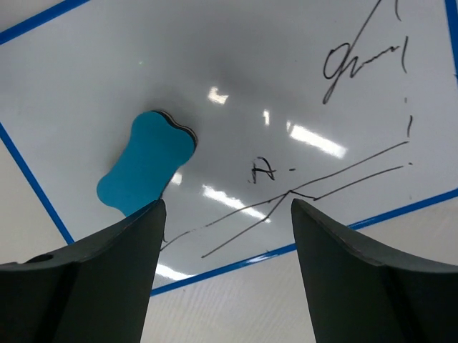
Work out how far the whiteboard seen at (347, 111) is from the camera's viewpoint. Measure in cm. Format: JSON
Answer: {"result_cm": 18.3}
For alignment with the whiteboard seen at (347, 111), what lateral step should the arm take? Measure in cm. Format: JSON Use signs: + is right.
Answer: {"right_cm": 7.9}
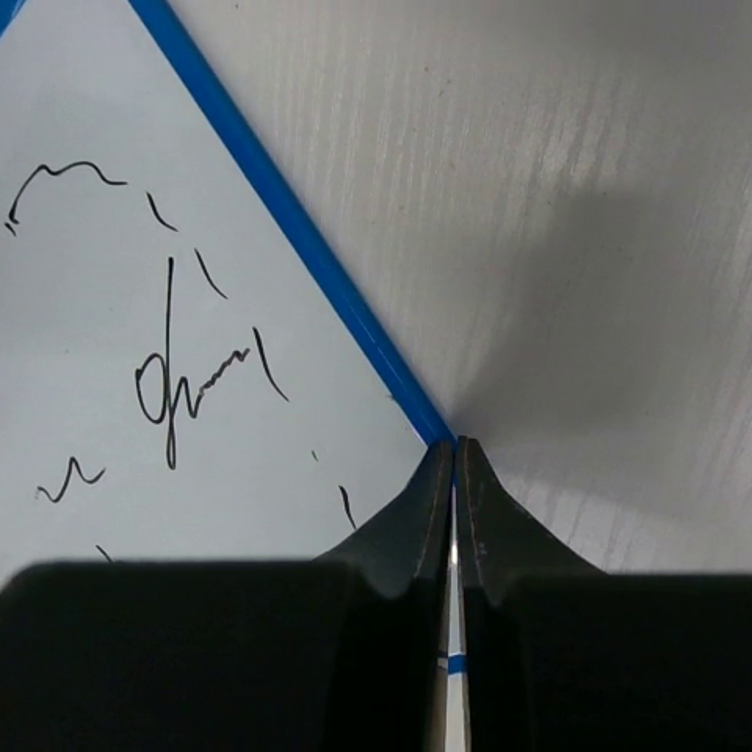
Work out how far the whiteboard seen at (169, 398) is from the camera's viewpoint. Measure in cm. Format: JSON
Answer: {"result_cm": 17.4}
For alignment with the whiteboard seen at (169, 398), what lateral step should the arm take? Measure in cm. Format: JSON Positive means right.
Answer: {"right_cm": -8.1}
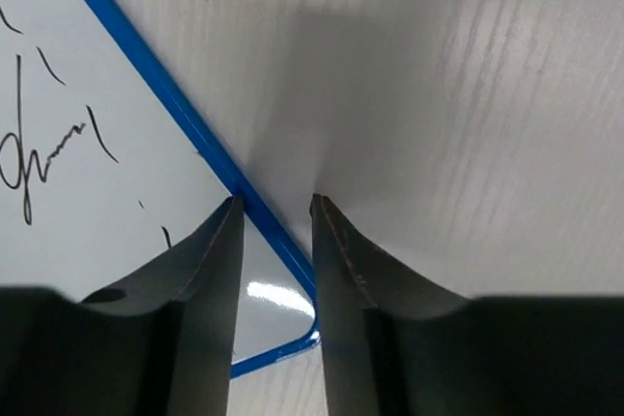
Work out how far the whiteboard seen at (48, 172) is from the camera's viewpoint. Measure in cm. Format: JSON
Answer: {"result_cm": 16.7}
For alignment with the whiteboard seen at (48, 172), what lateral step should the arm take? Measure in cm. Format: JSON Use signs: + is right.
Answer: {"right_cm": -8.2}
